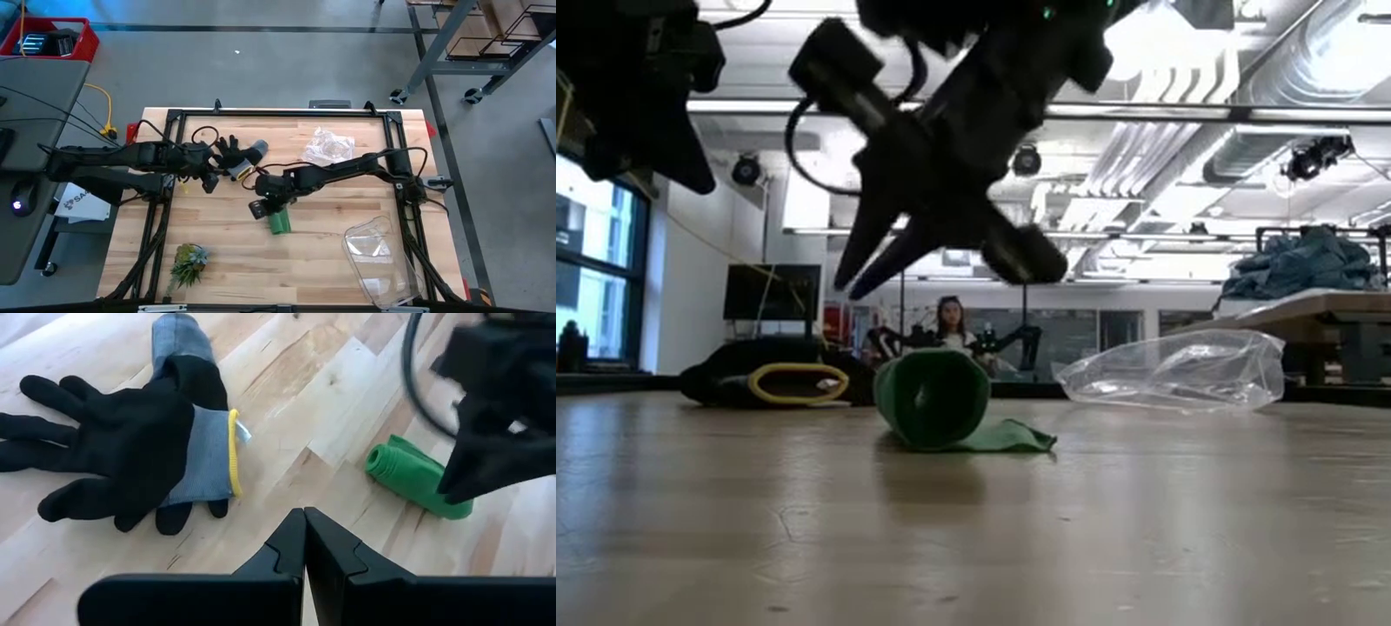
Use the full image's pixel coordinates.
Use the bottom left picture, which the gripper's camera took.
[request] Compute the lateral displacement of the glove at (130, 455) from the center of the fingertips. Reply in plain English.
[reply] It's 0.118 m left.
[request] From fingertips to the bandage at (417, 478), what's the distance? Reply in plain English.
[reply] About 0.234 m from the bandage at (417, 478).
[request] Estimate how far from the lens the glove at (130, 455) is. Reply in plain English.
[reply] 0.202 m, roughly.
